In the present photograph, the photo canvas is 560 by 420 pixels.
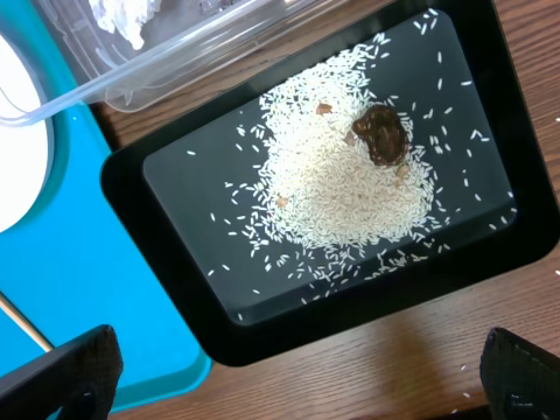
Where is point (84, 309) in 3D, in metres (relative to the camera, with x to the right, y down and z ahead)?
(-0.176, 0.090, 0.349)

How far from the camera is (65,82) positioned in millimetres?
280

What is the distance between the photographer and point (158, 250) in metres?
0.30

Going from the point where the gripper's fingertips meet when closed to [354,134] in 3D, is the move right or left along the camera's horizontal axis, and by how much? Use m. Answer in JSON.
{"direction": "right", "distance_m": 0.048}

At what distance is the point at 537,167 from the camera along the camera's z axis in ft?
0.76

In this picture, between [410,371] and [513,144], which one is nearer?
[513,144]

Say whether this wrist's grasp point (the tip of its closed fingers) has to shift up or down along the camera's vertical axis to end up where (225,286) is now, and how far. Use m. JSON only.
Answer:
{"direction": "down", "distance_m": 0.030}

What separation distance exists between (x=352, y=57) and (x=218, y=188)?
0.448 ft

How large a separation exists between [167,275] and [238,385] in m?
0.14

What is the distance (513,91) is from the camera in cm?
22.0

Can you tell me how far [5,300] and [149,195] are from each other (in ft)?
0.60

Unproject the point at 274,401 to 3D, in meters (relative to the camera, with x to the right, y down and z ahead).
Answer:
(-0.005, 0.180, 0.355)

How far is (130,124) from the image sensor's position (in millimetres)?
291

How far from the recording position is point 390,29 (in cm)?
24.5

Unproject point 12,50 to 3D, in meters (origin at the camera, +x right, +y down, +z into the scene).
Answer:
(-0.182, -0.108, 0.264)

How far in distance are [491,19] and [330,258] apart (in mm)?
192

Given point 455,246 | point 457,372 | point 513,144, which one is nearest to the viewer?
point 513,144

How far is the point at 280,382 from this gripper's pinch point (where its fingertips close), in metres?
0.28

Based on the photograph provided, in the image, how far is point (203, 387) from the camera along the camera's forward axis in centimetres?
36.1

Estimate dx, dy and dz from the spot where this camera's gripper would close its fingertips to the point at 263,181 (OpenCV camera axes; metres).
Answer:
(-0.017, -0.056, 0.194)

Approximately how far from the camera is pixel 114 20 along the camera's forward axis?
25.0cm

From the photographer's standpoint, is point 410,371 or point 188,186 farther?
point 410,371

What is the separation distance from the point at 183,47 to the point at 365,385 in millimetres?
308

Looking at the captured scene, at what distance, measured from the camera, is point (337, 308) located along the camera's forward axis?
0.31 meters

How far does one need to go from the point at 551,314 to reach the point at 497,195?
0.11m

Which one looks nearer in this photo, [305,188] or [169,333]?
[305,188]

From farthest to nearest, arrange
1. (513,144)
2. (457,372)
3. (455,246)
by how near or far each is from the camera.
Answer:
1. (457,372)
2. (455,246)
3. (513,144)
